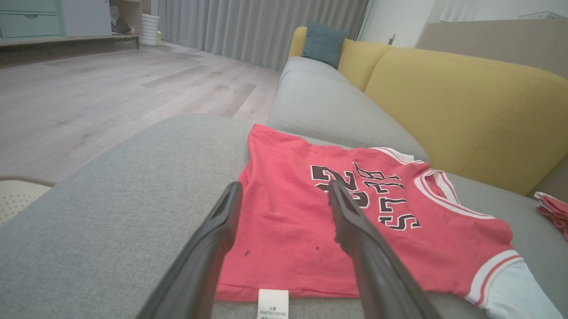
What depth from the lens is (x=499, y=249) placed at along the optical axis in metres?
0.292

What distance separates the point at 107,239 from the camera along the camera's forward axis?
0.653ft

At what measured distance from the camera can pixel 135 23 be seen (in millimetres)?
2422

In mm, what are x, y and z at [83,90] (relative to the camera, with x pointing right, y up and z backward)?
(-1228, 486, -1272)

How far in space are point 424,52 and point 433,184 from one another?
3.305ft

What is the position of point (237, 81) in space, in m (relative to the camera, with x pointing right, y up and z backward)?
(-0.497, 0.940, -2.303)

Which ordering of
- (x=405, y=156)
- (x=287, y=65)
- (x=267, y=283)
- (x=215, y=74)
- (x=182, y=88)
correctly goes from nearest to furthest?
1. (x=267, y=283)
2. (x=405, y=156)
3. (x=182, y=88)
4. (x=287, y=65)
5. (x=215, y=74)

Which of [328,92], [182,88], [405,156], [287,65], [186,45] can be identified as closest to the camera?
[405,156]

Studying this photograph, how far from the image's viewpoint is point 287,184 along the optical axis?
1.003 feet

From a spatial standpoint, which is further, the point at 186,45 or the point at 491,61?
the point at 186,45

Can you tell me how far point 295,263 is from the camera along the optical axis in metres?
0.218

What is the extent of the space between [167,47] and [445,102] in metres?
3.532

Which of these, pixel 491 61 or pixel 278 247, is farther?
pixel 491 61

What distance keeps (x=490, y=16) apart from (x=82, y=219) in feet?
7.084

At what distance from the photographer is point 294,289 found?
0.646 ft

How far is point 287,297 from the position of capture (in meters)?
0.187

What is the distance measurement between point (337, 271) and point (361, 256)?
0.170 metres

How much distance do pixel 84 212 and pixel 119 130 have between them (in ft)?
3.294

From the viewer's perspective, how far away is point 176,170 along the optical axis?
0.296m

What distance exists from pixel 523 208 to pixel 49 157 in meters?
1.422

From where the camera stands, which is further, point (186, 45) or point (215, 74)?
point (186, 45)

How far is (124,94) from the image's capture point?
53.68 inches

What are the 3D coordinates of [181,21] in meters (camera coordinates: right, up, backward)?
(-1.567, 2.283, -3.246)
